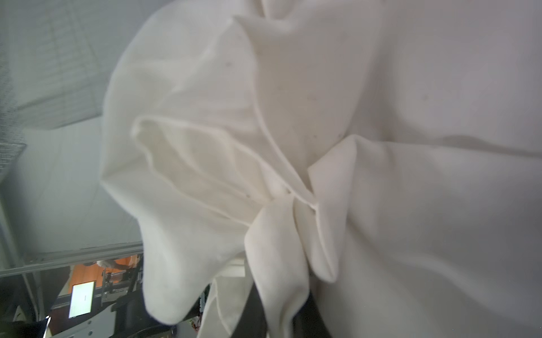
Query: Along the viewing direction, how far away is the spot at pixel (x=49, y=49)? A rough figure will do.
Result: Its depth is about 14 inches.
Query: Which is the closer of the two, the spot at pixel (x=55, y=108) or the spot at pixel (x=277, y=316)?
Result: The spot at pixel (x=277, y=316).
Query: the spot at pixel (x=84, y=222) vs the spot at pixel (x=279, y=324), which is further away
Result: The spot at pixel (x=84, y=222) is further.
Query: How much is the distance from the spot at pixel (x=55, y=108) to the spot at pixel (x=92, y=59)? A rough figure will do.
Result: Roughly 5 inches.
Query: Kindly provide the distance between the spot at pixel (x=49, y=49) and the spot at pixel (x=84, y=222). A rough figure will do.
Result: Around 18 inches.
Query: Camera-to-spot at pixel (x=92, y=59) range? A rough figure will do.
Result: Somewhere near 15 inches.
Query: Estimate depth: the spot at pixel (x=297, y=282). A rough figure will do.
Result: 3 inches from the camera.
